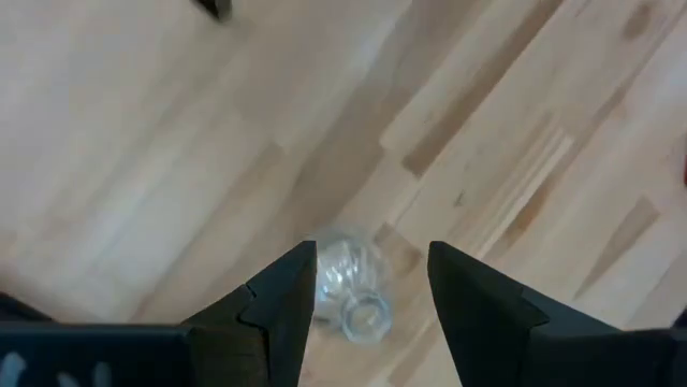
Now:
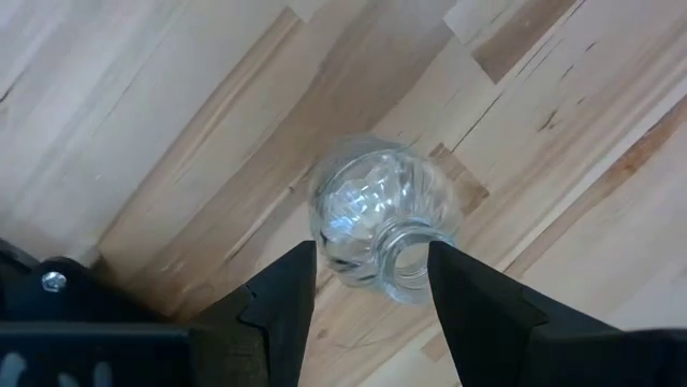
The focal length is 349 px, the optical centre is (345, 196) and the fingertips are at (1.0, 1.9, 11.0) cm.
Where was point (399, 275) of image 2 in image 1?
[357, 325]
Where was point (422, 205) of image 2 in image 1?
[367, 278]
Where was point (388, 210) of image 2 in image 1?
[346, 282]
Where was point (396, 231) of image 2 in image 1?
[352, 297]
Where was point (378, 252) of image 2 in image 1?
[341, 311]
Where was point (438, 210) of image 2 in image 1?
[378, 278]
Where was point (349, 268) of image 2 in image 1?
[324, 323]
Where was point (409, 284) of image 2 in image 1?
[365, 330]
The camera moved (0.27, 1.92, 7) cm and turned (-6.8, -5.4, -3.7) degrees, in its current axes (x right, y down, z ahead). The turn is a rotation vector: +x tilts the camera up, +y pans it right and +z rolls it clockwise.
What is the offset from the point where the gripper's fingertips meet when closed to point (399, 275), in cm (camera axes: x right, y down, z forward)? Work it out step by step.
In image 1: (357, 325)
Lens distortion: small, but the point shifts too little to triangulate reliably
Depth ≈ 12.0 cm
Right of the camera = (x − centre x) × depth ÷ focal length = (399 − 345) × 12.0 ÷ 349 = 1.9 cm
Down from the camera = (y − centre y) × depth ÷ focal length = (275 − 196) × 12.0 ÷ 349 = 2.7 cm
From the fingertips = (right, down, depth) − fingertips = (1.9, 2.7, 12.0) − (1.0, 1.9, 11.0) = (0.9, 0.8, 1.0) cm
Between the fingers? maybe
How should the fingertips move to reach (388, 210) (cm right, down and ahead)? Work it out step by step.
In image 1: (346, 282)
Lens distortion: small
Without the rotation = (346, 282) rotated by (6.8, 5.4, 3.7) degrees = (374, 240)
Shift in y = 240 − 210 = 30 px
Pixels from centre = 240 − 196 = 44 px
Depth = (focal length × move down − pixels from centre × move ahead) ÷ shift = (349 × 1.92 − 44 × 7) ÷ 30 = (670.08 − 308) ÷ 30 = 362.08 ÷ 30 = 12.1 cm
Right of the camera = (x − centre x) × depth ÷ focal length = (388 − 345) × 12.1 ÷ 349 = 1.5 cm
Down from the camera = (y − centre y) × depth ÷ focal length = (210 − 196) × 12.1 ÷ 349 = 0.5 cm
From the fingertips = (right, down, depth) − fingertips = (1.5, 0.5, 12.1) − (1.0, 1.9, 11.0) = (0.5, -1.4, 1.1) cm
Between the fingers? no
